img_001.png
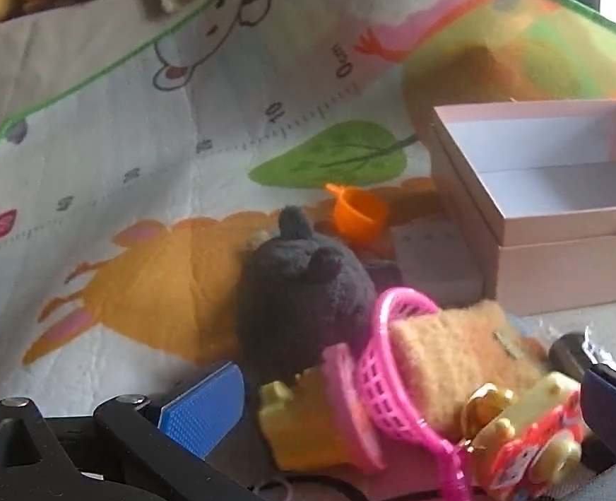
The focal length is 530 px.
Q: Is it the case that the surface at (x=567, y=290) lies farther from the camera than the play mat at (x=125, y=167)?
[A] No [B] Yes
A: A
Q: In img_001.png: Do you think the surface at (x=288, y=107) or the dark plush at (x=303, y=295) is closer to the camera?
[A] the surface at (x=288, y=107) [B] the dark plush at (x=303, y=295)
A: B
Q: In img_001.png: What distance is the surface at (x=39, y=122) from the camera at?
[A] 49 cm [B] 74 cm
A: B
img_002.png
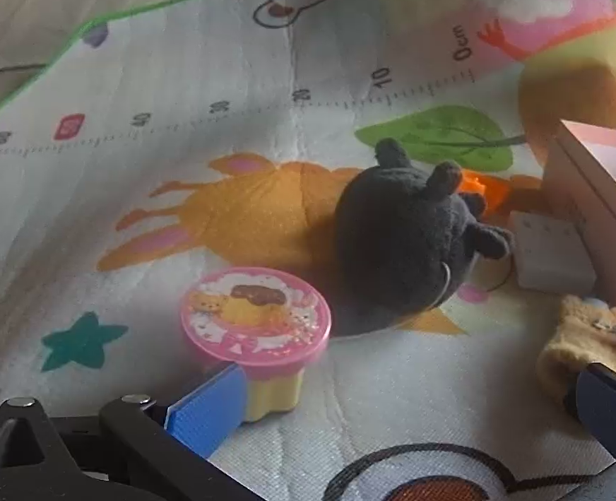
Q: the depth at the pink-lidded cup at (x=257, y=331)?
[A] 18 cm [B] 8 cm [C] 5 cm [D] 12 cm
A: A
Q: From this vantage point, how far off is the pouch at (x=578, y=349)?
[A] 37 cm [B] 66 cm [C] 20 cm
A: C
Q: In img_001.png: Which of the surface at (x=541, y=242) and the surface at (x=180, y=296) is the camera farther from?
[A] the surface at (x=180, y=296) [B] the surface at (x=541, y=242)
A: A
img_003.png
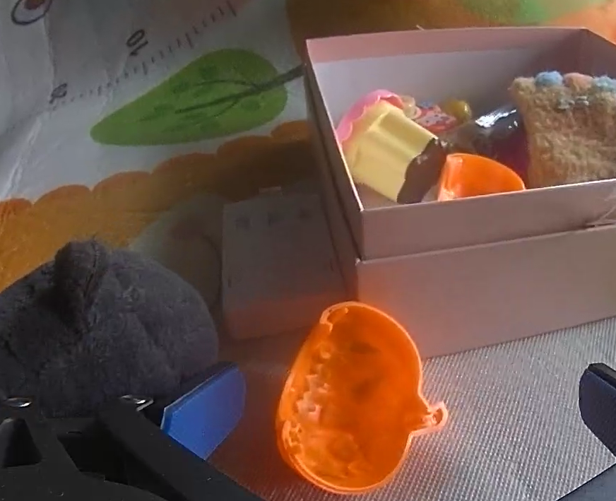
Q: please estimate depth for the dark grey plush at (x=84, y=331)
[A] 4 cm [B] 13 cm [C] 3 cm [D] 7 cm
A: B
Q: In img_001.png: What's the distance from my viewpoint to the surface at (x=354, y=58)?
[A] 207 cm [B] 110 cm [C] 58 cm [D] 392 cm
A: C
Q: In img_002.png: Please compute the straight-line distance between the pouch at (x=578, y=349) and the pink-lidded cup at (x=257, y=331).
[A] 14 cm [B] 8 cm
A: A
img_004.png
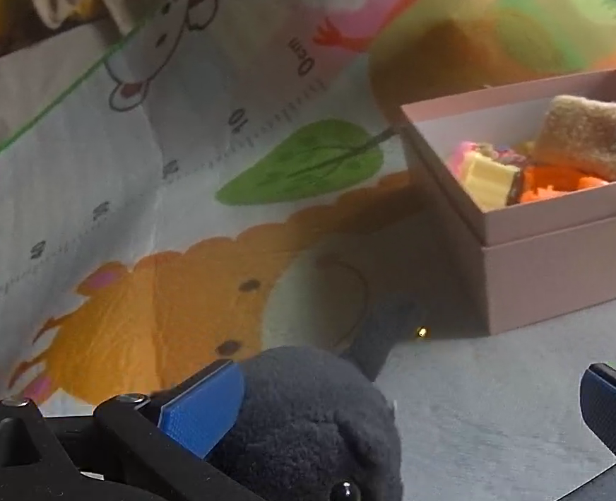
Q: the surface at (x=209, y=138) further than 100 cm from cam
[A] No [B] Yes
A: A
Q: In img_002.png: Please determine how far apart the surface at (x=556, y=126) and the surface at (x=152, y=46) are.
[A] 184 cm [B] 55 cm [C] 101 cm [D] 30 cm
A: B
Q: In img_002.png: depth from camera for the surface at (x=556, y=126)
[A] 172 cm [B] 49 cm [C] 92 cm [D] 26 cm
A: B
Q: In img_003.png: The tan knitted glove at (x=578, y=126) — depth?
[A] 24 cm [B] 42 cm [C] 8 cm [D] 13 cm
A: A
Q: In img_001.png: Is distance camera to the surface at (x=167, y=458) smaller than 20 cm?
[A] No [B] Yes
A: B
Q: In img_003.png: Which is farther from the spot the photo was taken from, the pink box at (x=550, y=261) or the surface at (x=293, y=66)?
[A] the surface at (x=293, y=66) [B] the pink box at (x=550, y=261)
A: A
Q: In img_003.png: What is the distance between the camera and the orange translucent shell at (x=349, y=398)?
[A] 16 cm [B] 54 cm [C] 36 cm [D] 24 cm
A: A
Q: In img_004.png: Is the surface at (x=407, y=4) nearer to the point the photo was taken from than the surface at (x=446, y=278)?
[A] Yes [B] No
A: B
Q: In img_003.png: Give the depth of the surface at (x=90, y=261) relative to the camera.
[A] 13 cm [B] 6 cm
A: A
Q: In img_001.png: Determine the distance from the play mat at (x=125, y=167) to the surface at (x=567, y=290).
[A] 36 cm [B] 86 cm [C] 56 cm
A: C
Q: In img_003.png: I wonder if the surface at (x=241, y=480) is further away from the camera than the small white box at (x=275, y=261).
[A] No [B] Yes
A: A
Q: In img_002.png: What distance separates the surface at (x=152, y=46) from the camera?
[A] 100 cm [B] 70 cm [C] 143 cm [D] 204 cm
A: B
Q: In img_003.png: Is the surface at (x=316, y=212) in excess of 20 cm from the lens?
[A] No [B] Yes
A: B
